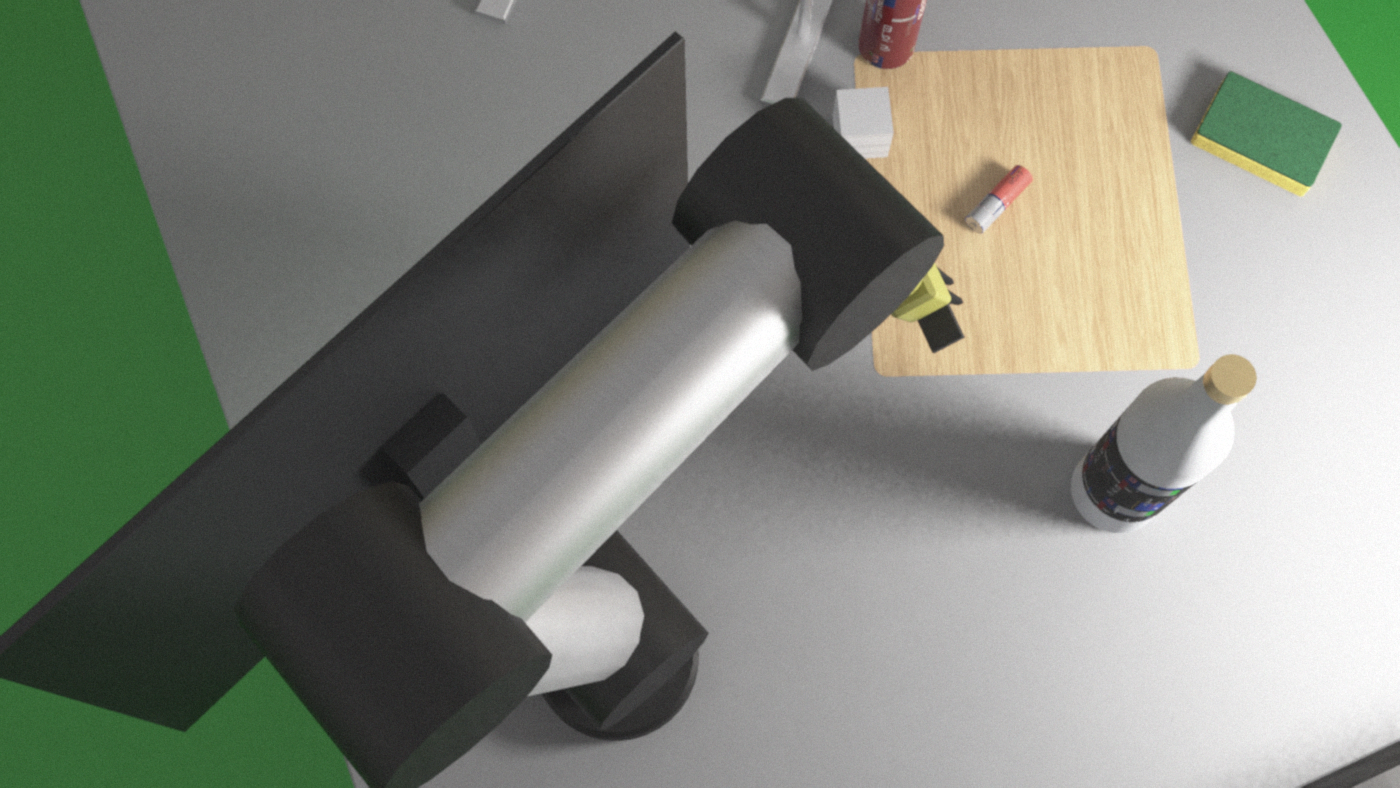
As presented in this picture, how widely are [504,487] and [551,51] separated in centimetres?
79.5

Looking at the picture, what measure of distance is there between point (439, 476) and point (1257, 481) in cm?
69.7

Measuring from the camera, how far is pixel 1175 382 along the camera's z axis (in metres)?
1.08

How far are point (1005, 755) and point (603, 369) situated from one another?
0.63 metres

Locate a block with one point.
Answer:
(864, 120)

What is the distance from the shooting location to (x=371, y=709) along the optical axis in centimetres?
65.8

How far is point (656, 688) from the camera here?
1.09 metres

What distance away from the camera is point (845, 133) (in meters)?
1.33

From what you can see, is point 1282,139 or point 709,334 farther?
point 1282,139

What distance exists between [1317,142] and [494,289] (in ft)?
2.65

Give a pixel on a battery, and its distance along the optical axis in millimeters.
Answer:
(999, 199), 1339 millimeters

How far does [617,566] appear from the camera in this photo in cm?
103.8

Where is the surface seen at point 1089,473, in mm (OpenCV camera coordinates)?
(316, 64, 1216)

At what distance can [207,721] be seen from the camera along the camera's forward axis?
1.84 m

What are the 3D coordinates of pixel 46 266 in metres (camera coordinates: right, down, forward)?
(-0.884, -0.173, 2.028)

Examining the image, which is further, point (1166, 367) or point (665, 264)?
point (1166, 367)

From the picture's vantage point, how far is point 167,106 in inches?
54.90

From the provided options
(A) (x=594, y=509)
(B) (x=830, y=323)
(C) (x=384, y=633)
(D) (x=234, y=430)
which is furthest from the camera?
(D) (x=234, y=430)

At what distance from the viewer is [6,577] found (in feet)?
6.22
